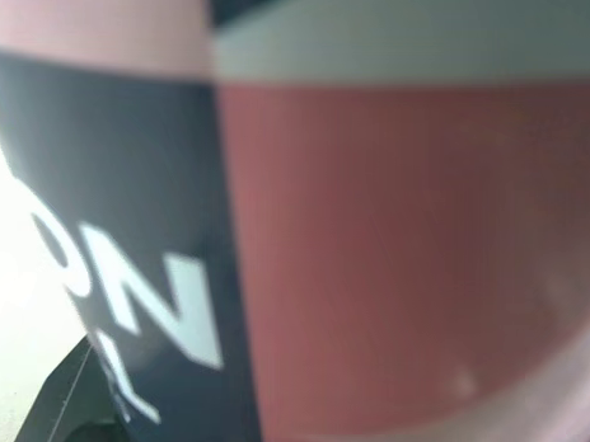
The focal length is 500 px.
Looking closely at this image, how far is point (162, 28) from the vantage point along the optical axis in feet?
0.12

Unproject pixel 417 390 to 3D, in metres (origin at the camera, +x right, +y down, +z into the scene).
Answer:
(0.012, 0.017, 0.049)

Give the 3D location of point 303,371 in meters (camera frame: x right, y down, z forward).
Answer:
(0.001, 0.015, 0.048)

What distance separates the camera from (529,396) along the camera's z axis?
0.176ft

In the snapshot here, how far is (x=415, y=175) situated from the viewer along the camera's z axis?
40 millimetres

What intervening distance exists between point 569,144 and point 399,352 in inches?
0.90

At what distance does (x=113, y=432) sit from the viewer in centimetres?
5.9

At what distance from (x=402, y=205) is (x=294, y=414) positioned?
2.5 centimetres

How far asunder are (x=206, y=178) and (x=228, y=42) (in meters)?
0.01

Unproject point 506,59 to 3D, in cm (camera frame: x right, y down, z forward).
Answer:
(1.6, -1.2, 3.8)

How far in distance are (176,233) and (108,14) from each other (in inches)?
0.72

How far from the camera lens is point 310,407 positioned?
0.05 metres

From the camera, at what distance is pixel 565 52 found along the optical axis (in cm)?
3.8

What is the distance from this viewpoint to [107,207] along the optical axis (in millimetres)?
46

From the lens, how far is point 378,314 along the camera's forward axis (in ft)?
0.15

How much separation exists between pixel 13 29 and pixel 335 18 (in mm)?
27

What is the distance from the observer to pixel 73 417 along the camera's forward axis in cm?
5.8
